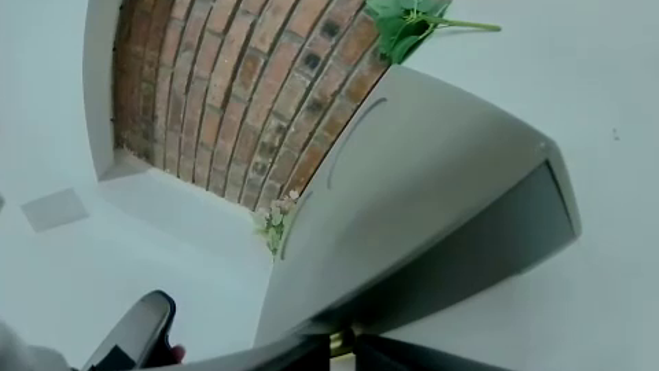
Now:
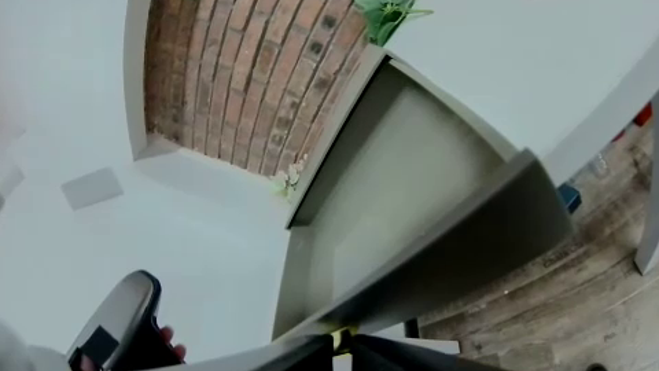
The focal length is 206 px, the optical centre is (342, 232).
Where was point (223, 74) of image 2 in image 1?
[197, 86]
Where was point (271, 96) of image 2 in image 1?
[253, 117]
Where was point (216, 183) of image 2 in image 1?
[188, 214]
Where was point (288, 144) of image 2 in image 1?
[273, 175]
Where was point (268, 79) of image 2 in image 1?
[250, 95]
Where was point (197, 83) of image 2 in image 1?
[168, 94]
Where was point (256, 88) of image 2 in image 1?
[235, 106]
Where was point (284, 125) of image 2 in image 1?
[268, 152]
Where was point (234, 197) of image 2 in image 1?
[207, 232]
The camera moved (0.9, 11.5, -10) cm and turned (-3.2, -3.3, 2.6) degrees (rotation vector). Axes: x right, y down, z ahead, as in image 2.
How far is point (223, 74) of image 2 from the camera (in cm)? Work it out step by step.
In image 1: (197, 86)
Lens distortion: too large to triangulate
Depth by eye ~ 50.0 cm
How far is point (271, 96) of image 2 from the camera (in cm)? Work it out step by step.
In image 1: (253, 117)
Lens distortion: too large to triangulate
Depth by eye ~ 56.2 cm
